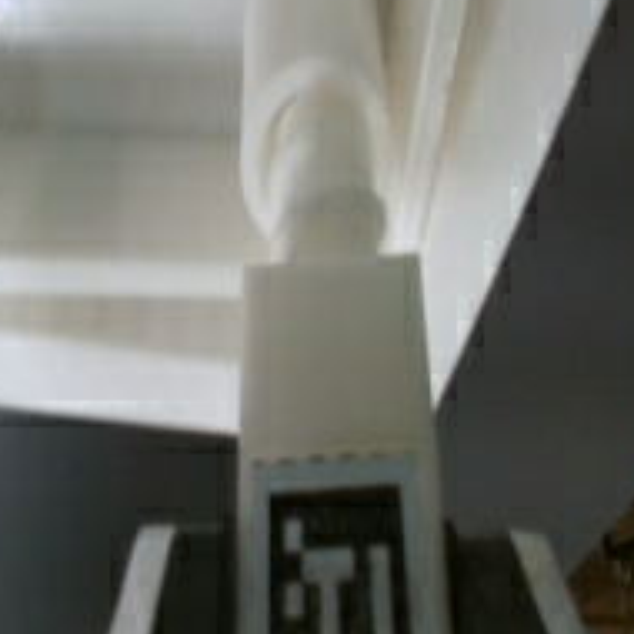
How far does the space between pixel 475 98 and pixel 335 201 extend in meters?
0.043

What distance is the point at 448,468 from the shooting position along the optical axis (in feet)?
0.801

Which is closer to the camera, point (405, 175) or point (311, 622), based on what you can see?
point (311, 622)

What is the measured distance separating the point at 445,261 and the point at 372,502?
0.230ft

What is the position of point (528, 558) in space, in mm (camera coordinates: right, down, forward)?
(31, 20, 78)

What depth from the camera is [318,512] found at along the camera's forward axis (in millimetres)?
76

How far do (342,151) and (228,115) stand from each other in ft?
0.205

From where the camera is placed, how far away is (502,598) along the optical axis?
2.93 inches

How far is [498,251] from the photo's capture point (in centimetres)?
13.4

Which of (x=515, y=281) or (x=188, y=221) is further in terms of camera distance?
(x=515, y=281)

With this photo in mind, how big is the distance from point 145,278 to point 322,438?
2.87 inches

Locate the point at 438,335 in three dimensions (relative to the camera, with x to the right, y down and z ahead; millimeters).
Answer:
(35, 3, 152)

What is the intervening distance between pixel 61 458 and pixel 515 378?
0.625 feet

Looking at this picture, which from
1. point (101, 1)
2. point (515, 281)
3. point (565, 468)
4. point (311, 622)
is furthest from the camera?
point (565, 468)

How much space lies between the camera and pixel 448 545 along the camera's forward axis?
3.19 inches

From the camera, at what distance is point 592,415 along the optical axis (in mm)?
228

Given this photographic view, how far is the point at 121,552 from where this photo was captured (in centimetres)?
27.3

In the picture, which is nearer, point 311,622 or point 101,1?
point 311,622

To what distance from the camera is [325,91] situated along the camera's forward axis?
0.092 meters

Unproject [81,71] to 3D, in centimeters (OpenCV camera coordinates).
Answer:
(-6.1, -3.6, 13.5)

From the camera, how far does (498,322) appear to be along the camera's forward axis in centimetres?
19.5

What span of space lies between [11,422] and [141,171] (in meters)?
0.116

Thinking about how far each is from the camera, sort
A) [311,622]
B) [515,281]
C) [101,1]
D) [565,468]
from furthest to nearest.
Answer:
1. [565,468]
2. [515,281]
3. [101,1]
4. [311,622]
